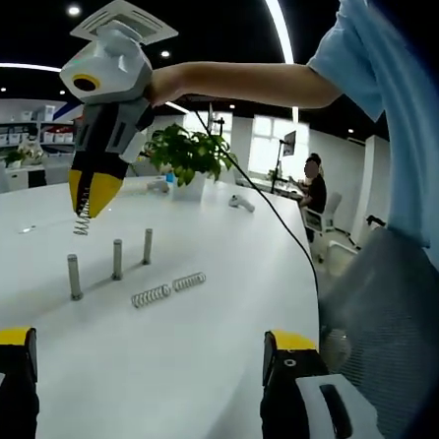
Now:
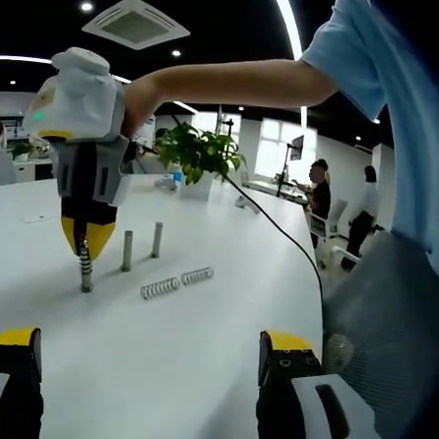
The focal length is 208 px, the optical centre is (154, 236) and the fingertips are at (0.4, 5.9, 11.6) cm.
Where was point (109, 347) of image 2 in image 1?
[102, 356]
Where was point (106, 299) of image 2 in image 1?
[98, 307]
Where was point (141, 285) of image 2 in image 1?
[132, 294]
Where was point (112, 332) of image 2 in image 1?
[104, 340]
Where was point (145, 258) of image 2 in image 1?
[136, 265]
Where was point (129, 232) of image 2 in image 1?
[118, 241]
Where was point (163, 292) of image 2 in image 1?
[154, 300]
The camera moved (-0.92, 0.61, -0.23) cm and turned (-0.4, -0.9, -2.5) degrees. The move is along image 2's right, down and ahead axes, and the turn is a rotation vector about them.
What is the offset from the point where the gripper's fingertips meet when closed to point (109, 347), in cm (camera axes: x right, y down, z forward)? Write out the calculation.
In image 1: (102, 356)
Lens distortion: too large to triangulate
Depth ≈ 17.0 cm
Right of the camera ≈ -4.2 cm
Down from the camera ≈ 10.3 cm
Offset = (right, down, depth) - fingertips = (-4.2, 10.3, 17.0) - (0.4, 5.9, 11.6) = (-4.6, 4.4, 5.4) cm
Between the fingers? no
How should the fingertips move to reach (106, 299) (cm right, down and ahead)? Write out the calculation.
In image 1: (98, 307)
Lens distortion: small
With the camera's turn undone = (98, 307) rotated by (0.4, 0.9, 2.5) degrees = (99, 303)
Parallax in x = 99 - 106 = -7 px, too small to triangulate
Depth ≈ 23.2 cm
Right of the camera ≈ -5.6 cm
Down from the camera ≈ 7.4 cm
Offset = (right, down, depth) - fingertips = (-5.6, 7.4, 23.2) - (0.4, 5.9, 11.6) = (-6.0, 1.5, 11.6) cm
Between the fingers? no
